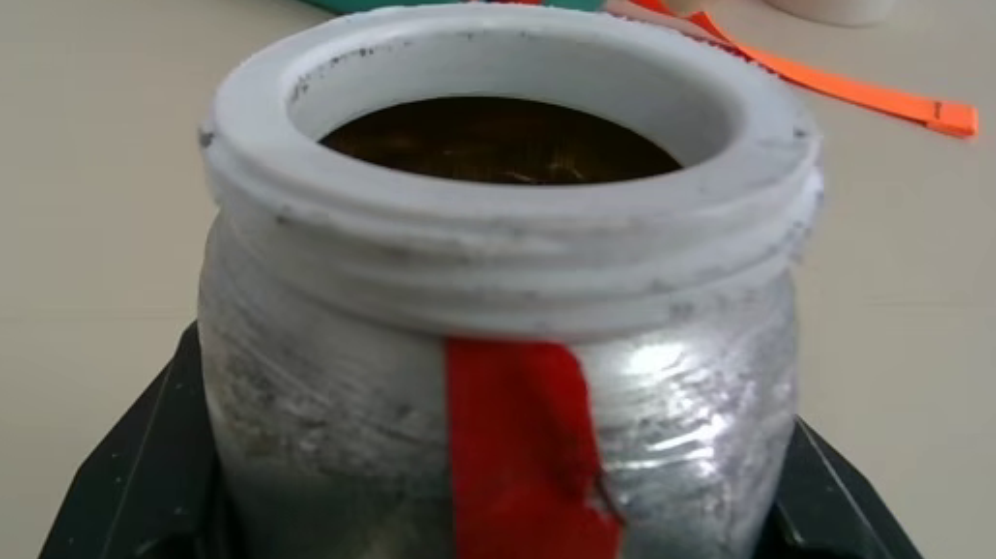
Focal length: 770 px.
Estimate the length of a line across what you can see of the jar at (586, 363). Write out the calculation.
Physical span ~ 4.6 cm
Edges: (204, 363), (793, 363)
Span in the image = 793 - 204 = 589 px
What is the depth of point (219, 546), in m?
0.061
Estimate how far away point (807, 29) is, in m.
0.411
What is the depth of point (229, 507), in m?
0.063
